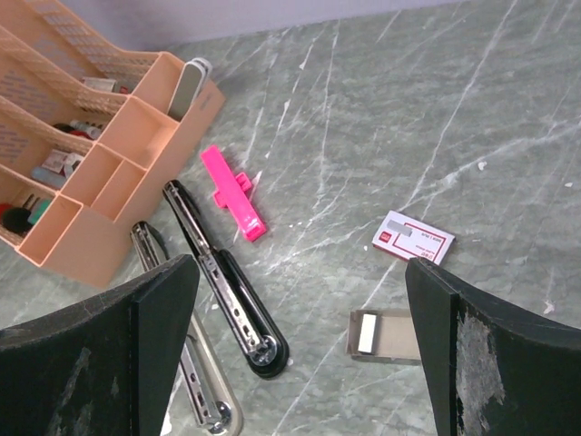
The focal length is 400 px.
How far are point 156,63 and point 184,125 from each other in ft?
0.33

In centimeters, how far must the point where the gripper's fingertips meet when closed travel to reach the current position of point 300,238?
28.2

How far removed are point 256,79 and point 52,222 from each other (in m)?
0.34

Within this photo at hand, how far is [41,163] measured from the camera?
0.72m

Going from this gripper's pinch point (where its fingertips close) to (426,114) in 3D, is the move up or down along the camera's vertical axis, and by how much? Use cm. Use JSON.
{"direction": "up", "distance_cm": 13.4}

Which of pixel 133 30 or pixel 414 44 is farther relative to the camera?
pixel 133 30

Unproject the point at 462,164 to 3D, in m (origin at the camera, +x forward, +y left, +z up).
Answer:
(0.386, -0.174, 0.054)

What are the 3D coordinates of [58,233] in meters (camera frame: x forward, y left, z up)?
(0.525, 0.298, -0.020)

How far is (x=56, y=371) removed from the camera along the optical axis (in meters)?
0.07

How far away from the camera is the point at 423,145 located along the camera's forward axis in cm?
41.7

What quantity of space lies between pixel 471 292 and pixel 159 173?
0.51m

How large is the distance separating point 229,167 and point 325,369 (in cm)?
29.3

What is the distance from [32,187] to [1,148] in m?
0.08

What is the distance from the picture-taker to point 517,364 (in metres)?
0.07

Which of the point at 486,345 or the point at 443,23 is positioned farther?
the point at 443,23

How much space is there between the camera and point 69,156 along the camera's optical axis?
0.66m

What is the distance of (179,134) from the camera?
558mm

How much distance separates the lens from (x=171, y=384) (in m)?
0.13

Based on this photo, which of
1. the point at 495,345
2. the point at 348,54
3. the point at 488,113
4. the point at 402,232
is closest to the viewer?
the point at 495,345

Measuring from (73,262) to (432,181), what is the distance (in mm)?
425

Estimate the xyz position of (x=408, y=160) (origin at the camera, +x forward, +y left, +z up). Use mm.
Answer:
(417, -127, 62)

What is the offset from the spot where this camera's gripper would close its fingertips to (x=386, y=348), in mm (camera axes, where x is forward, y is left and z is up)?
(187, -79, -95)

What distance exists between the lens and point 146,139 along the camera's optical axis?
0.59m

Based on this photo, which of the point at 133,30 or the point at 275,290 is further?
the point at 133,30

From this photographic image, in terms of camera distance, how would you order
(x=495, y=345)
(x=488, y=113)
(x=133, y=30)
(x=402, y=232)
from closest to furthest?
1. (x=495, y=345)
2. (x=402, y=232)
3. (x=488, y=113)
4. (x=133, y=30)

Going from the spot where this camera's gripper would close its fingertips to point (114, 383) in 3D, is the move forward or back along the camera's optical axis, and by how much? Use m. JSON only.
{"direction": "back", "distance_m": 0.058}

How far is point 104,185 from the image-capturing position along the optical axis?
1.728 ft
